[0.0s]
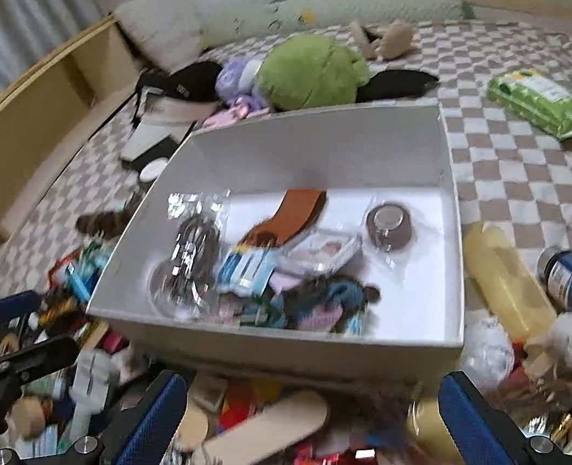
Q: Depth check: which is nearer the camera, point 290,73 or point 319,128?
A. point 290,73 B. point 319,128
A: B. point 319,128
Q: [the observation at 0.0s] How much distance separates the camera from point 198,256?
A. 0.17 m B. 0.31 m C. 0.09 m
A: B. 0.31 m
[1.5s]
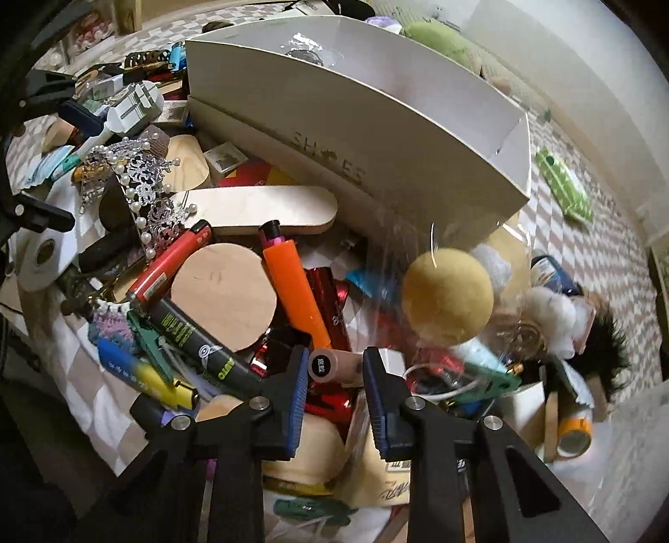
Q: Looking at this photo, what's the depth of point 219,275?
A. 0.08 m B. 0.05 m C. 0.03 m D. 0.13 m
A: D. 0.13 m
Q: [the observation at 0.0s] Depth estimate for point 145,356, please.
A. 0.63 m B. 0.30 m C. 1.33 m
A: B. 0.30 m
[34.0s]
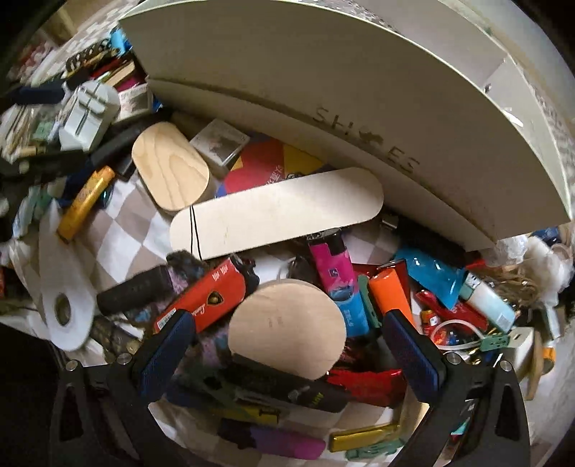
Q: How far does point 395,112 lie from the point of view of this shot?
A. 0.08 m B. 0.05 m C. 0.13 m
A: A. 0.08 m
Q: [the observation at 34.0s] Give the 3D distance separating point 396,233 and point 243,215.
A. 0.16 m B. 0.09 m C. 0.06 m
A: B. 0.09 m
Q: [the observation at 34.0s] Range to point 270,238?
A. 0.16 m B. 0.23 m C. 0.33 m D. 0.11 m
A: D. 0.11 m
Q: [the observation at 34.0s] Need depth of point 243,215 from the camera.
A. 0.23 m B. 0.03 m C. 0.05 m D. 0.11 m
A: D. 0.11 m
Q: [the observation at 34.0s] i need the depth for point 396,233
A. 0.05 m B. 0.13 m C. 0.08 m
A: B. 0.13 m
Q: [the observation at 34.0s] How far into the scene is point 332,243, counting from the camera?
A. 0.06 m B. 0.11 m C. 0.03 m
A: B. 0.11 m
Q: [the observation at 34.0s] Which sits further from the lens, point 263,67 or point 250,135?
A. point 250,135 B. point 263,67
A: A. point 250,135
